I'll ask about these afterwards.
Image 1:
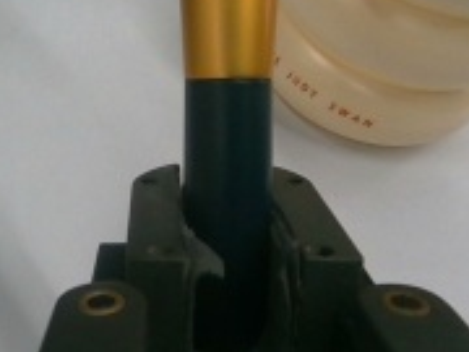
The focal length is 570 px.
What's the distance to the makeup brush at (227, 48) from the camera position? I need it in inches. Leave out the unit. 2.8
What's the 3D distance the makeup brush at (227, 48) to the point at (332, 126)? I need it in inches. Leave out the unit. 6.2
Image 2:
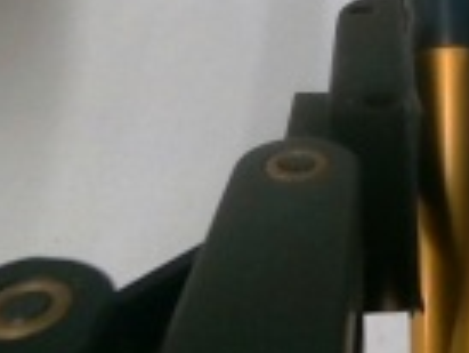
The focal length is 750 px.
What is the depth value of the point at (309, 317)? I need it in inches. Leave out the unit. 2.5
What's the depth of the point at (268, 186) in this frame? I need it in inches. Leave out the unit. 3.1
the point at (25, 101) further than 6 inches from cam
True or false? true
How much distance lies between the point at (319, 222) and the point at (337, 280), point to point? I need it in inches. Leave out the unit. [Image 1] 0.4
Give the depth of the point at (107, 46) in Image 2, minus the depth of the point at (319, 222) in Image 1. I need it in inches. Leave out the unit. 4.1
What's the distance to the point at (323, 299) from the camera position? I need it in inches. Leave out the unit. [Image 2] 2.5
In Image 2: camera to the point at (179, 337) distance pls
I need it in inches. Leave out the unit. 2.5
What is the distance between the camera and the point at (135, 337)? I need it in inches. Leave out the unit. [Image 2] 3.0
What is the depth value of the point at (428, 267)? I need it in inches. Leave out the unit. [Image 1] 8.3
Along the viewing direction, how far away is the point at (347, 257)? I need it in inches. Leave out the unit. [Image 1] 2.8
